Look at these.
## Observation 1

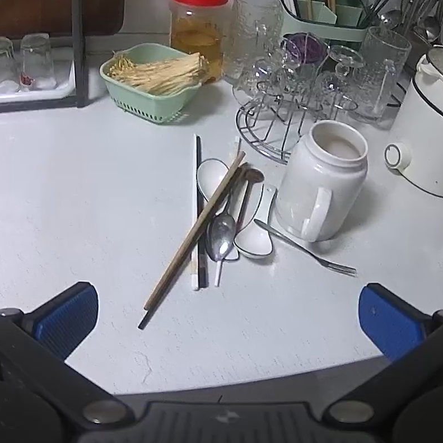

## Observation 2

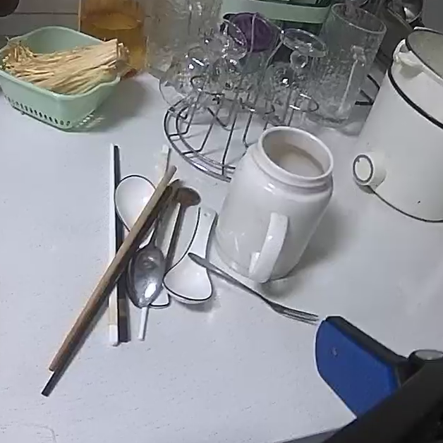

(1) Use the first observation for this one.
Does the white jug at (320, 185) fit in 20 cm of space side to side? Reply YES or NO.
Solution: YES
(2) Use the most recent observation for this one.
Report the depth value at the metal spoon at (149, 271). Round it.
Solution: 46 cm
